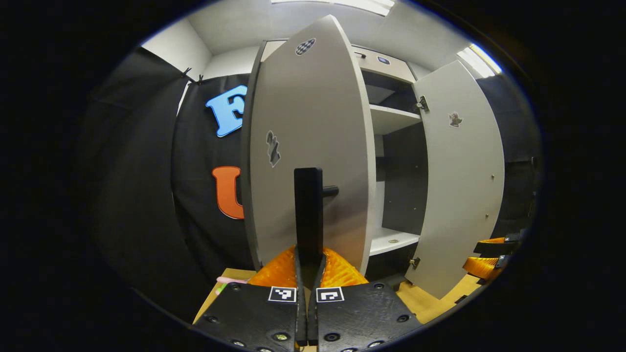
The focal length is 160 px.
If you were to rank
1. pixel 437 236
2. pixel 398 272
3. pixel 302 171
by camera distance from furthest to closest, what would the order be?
1. pixel 398 272
2. pixel 437 236
3. pixel 302 171

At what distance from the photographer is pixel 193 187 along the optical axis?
58.5 centimetres

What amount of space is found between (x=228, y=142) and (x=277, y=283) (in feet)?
2.431

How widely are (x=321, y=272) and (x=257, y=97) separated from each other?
12.96 inches

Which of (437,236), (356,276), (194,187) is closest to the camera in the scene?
(356,276)

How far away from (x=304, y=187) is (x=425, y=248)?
47.6cm

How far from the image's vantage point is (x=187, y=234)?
1.797 feet

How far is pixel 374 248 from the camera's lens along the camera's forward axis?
37.9cm

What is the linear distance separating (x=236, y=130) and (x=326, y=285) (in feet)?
2.544

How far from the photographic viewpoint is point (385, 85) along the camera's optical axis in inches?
14.96

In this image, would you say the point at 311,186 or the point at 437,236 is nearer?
the point at 311,186

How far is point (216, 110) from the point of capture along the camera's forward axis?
24.85 inches

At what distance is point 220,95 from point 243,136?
65.5 centimetres

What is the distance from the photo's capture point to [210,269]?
58.7cm

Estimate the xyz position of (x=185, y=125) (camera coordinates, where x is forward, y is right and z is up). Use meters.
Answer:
(0.565, -0.655, 0.307)

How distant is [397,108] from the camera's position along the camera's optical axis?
0.444 meters

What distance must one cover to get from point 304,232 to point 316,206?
0.090ft

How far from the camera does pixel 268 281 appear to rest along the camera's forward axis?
0.079 meters

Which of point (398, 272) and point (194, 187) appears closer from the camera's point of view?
point (398, 272)

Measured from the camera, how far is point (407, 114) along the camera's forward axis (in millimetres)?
330

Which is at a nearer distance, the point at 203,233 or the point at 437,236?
the point at 437,236

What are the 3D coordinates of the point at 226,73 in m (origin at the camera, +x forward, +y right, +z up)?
(0.658, -0.544, 0.757)

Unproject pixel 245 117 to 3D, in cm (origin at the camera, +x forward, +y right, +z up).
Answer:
(27.5, -13.5, 14.1)
